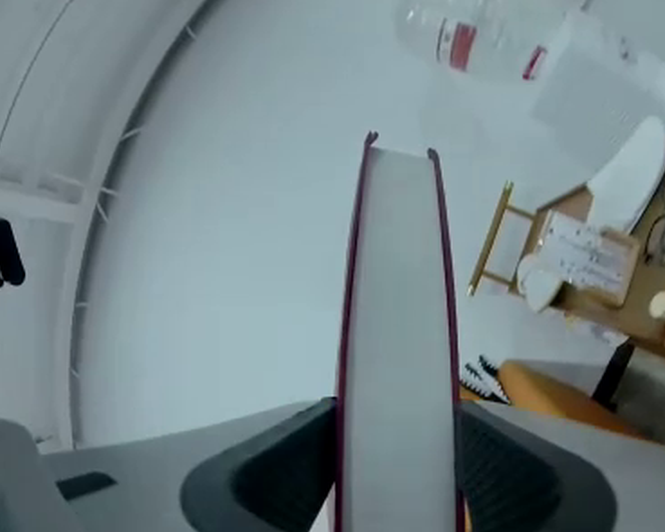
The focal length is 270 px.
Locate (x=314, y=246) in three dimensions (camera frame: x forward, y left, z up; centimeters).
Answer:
(112.2, 7.4, 8.1)

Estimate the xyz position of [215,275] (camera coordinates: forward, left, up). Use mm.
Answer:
(1297, 559, -40)

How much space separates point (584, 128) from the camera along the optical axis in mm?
549

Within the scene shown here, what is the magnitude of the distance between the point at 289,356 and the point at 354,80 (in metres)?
1.240

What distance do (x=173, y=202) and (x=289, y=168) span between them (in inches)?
28.07

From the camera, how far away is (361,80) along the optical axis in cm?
107.9

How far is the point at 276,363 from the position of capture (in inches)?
46.41

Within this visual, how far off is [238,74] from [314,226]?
99.2 cm

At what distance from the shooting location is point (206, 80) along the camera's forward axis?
1.402 metres

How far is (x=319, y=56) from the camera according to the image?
1.159m

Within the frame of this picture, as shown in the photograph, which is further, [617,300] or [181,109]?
[181,109]

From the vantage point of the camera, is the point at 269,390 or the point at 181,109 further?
the point at 181,109

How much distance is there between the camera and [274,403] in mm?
1179

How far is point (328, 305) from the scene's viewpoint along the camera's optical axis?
3.601 ft

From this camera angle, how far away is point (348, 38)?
3.657 feet

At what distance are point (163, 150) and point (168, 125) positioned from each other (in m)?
0.160
